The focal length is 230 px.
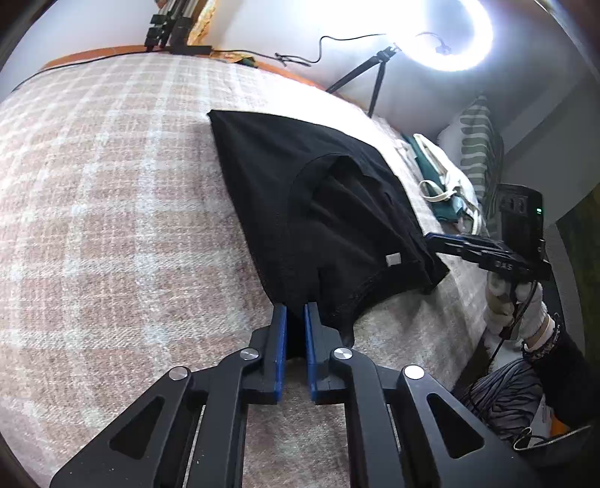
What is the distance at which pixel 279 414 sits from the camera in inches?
3.95

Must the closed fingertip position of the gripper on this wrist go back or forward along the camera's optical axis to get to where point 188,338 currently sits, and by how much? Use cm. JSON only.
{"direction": "back", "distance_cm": 3.1}

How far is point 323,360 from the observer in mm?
76

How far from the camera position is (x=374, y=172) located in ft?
0.801

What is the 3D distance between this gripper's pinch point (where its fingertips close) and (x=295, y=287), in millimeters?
12

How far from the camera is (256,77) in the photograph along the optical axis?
0.299 m

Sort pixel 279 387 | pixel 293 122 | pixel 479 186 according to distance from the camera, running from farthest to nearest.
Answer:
1. pixel 479 186
2. pixel 293 122
3. pixel 279 387

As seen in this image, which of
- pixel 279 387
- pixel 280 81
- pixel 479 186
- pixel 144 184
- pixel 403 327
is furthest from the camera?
pixel 479 186

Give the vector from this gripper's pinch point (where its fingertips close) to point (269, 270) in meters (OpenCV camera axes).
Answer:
(-0.015, -0.022, 0.004)

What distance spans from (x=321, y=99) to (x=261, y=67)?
0.137 m

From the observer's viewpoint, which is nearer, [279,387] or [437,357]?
[279,387]

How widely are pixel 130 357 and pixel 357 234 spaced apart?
0.176 metres

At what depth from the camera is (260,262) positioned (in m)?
0.137

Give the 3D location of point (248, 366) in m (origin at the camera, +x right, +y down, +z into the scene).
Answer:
(-0.016, 0.040, 0.069)

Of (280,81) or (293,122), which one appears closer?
(293,122)

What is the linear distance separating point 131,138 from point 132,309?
0.137m

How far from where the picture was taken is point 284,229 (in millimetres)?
144

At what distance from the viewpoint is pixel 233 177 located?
6.12 inches

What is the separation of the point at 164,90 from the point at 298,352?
28.5 cm

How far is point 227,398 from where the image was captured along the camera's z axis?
53 millimetres

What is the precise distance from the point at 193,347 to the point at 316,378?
66 mm

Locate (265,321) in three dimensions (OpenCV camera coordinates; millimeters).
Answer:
(-17, 41, 126)

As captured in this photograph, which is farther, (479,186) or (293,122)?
(479,186)

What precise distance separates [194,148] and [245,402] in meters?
0.178

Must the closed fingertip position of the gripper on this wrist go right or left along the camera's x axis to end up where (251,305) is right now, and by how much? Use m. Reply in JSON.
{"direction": "left", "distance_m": 0.025}

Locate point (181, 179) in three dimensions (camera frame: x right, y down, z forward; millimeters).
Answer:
(-80, -49, 142)

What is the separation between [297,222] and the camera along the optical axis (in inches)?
6.05
